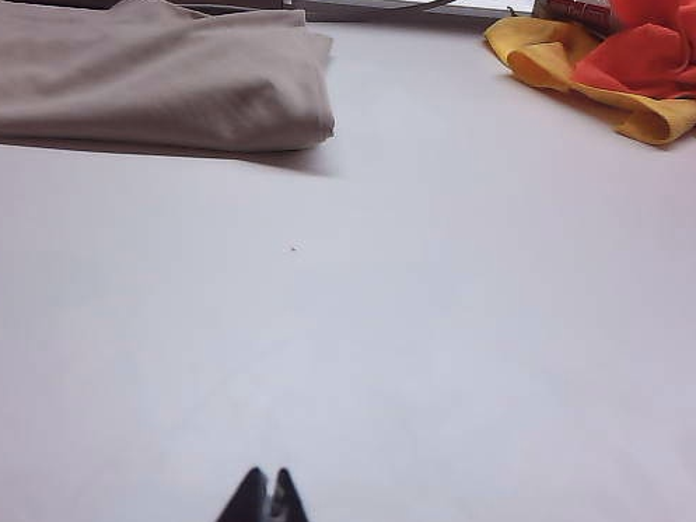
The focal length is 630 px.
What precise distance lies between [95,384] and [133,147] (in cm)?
20.2

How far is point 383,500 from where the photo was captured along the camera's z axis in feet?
0.785

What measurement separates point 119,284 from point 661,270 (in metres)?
0.303

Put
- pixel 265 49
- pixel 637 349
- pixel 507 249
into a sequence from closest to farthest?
pixel 637 349
pixel 507 249
pixel 265 49

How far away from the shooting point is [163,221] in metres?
0.355

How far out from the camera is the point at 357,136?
1.542 ft

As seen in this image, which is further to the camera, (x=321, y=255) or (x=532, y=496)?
(x=321, y=255)

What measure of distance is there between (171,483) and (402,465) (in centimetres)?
8.7

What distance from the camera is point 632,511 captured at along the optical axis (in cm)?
25.0

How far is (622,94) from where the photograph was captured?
0.534 metres

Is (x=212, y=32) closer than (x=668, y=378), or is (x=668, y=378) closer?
(x=668, y=378)

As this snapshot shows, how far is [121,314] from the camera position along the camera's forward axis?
0.294m

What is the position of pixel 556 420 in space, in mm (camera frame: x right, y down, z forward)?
(89, 68, 280)

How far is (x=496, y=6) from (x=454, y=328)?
0.560 metres

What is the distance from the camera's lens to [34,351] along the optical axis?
0.270m

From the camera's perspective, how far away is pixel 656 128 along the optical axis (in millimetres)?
526

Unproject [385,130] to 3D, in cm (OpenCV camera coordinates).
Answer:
(2.9, -9.9, 48.3)

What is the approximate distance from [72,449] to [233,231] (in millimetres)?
152

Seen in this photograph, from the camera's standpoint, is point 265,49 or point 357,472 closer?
point 357,472

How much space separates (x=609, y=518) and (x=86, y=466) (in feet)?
0.638

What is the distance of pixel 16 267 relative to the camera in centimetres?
31.0

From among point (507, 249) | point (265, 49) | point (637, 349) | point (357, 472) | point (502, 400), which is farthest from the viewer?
point (265, 49)

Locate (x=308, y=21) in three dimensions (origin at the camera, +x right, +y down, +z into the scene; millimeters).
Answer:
(-42, -255, 669)
